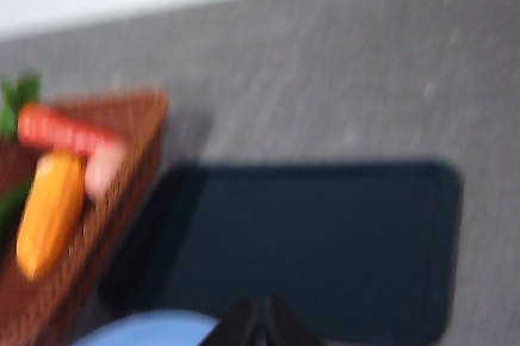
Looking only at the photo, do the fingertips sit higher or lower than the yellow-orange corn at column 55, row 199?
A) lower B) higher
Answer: A) lower
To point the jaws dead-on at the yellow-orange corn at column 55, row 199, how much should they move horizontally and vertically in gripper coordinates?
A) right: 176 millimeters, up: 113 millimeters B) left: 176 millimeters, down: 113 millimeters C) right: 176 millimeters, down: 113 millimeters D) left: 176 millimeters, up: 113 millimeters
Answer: B) left: 176 millimeters, down: 113 millimeters
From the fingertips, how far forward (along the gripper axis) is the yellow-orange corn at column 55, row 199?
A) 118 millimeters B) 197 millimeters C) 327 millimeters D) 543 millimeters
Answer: C) 327 millimeters
